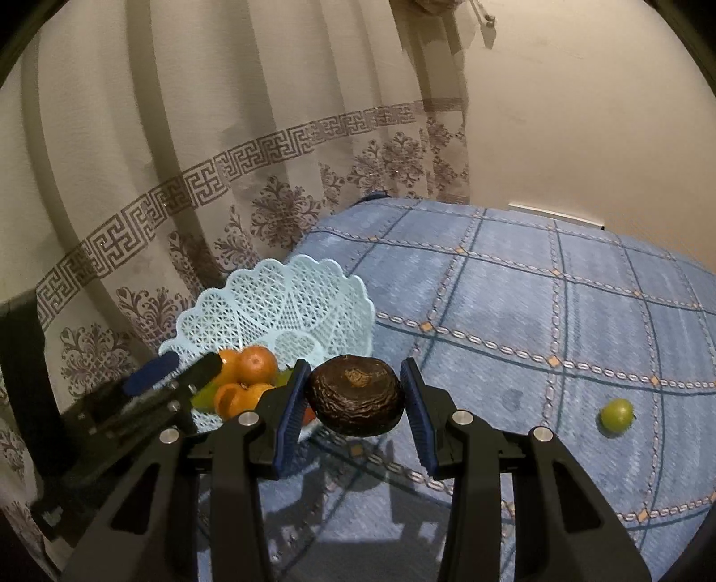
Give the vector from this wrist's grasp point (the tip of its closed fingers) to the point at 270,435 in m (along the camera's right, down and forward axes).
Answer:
(-0.025, 0.003, -0.061)

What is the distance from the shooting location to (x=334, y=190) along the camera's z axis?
554 millimetres

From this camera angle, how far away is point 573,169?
67.0cm

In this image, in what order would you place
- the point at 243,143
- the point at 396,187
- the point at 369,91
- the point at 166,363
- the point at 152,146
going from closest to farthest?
the point at 166,363 → the point at 152,146 → the point at 243,143 → the point at 369,91 → the point at 396,187

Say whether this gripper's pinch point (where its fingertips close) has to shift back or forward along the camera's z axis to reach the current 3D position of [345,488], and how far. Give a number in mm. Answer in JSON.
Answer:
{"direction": "forward", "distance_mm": 29}

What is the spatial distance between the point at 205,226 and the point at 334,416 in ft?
0.956

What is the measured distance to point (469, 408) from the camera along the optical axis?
186 mm

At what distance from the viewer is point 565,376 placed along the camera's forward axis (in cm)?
17.8

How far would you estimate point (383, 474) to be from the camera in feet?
0.531

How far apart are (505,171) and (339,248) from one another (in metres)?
0.849

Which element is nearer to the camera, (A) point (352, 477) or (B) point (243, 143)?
(A) point (352, 477)

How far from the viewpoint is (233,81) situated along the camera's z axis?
28.2cm

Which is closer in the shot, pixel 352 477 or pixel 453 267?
pixel 352 477

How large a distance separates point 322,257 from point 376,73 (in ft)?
1.528

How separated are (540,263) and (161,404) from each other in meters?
0.387

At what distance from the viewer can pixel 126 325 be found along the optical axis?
266mm

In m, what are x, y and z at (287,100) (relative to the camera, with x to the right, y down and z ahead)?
(-0.104, -0.299, 0.336)

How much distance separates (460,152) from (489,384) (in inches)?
37.48

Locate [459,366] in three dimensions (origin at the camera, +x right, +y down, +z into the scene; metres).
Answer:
(0.087, 0.059, 0.214)

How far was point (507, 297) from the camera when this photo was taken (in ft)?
0.842

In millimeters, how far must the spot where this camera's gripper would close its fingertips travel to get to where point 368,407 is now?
35

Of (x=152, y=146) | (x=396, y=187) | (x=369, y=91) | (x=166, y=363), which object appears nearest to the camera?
(x=166, y=363)

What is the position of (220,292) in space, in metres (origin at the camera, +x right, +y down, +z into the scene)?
(-0.153, -0.003, 0.286)

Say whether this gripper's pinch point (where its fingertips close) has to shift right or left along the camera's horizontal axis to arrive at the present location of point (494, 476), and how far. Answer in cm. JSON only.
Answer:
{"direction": "right", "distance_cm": 3.2}

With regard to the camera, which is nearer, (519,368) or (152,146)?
(519,368)

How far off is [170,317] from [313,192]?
291 millimetres

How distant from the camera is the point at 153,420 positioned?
0.095 m
